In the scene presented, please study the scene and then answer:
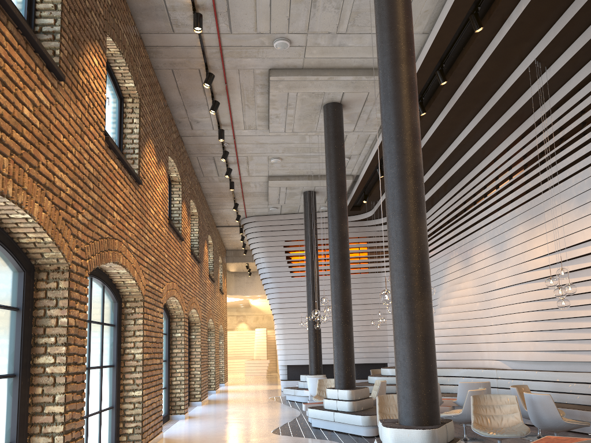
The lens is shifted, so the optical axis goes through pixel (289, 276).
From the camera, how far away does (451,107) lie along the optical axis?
942 cm

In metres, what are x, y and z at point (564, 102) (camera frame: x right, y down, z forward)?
(4.43, -2.81, 8.20)

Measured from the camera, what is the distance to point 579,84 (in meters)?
7.64

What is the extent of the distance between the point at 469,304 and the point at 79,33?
30.9 ft

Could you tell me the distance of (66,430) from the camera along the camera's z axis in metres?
4.54

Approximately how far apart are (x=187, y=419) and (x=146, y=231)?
4.86 meters

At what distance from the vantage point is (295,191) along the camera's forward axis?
1493 centimetres

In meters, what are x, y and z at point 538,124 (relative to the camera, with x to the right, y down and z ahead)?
(4.38, -2.67, 8.95)

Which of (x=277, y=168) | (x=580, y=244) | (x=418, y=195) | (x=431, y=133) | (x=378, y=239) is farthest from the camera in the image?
(x=378, y=239)

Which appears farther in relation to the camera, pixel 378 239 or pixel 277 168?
pixel 378 239

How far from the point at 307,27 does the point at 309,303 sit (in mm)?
8205

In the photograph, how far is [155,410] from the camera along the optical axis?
8.10 meters

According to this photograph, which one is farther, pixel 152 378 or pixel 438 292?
pixel 438 292

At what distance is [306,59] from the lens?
840 cm

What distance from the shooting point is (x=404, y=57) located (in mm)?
4963

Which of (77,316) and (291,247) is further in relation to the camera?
(291,247)

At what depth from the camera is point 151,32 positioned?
7.56 m

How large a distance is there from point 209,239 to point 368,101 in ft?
30.0

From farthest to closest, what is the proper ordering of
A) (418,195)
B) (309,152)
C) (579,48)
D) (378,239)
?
(378,239), (309,152), (579,48), (418,195)

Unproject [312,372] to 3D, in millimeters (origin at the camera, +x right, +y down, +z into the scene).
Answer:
(638, 2683, 14156)

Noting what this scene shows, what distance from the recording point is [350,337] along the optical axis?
899 centimetres

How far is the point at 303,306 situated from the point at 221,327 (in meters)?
4.92

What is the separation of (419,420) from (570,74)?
20.4ft
